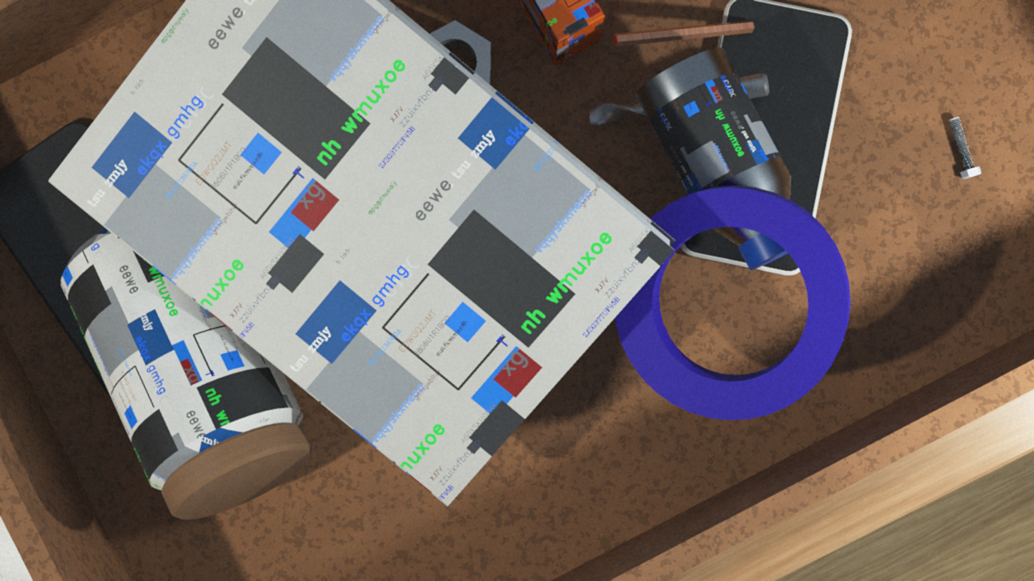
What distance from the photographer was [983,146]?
38.69 inches

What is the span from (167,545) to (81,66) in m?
0.264

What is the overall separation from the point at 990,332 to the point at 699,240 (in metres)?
0.165

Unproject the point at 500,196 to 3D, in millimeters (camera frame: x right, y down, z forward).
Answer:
(-8, -44, 852)

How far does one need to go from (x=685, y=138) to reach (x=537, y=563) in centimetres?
24.2

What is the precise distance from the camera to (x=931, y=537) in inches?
65.13

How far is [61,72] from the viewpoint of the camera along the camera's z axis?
987 millimetres

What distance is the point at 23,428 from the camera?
3.026 ft

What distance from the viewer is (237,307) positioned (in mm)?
877

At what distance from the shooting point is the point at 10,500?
86.0cm

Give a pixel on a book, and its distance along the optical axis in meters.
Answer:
[364,219], 0.861 meters

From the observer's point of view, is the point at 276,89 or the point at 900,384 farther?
the point at 900,384

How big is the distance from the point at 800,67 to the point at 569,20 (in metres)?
0.142

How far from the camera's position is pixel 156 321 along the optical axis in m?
0.880

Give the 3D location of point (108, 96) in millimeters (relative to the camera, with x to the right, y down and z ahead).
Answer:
(-221, -105, 986)

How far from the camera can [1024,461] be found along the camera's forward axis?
5.436 ft

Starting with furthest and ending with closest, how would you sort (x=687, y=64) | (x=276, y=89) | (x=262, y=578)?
(x=262, y=578), (x=687, y=64), (x=276, y=89)

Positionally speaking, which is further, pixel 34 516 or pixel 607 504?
pixel 607 504
